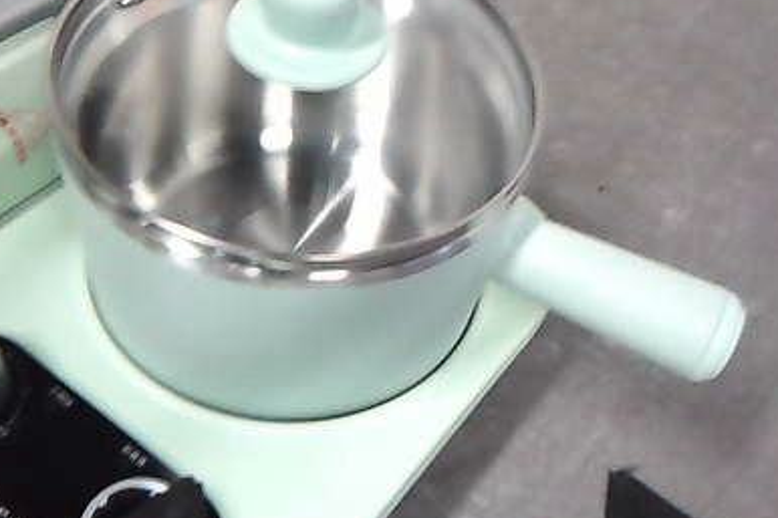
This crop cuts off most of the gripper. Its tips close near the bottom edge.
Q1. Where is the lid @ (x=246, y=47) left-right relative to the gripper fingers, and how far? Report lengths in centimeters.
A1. Left: 4.7 cm.

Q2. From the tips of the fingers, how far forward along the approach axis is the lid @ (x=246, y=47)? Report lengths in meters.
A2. Roughly 0.175 m.

